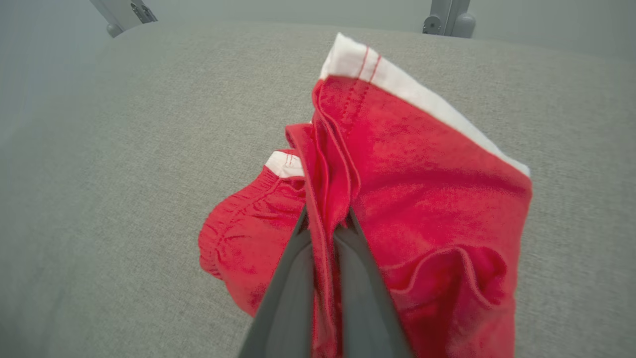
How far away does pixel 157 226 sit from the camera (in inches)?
8.24

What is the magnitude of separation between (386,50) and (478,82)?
0.332 ft

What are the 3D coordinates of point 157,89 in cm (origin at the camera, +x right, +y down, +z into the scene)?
(-20.0, -11.1, 30.2)

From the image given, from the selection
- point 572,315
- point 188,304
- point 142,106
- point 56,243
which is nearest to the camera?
point 572,315

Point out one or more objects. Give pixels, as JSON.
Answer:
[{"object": "garment", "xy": [423, 199]}]

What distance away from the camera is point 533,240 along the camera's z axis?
0.151 meters

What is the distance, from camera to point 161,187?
227 millimetres

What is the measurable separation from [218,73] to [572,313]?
1.226 feet

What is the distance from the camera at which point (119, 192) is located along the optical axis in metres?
0.236

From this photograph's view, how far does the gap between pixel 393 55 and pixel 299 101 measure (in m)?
0.115

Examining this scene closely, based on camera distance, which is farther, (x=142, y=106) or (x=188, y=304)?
(x=142, y=106)

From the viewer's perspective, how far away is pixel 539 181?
167 mm

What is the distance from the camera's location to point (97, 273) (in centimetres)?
20.2

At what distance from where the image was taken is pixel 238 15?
0.658 metres

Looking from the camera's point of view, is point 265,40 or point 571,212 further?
point 265,40

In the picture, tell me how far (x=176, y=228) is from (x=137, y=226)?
0.136 ft

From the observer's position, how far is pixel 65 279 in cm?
20.6

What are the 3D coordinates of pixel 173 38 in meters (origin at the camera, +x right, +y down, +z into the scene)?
(-0.218, -0.214, 0.364)
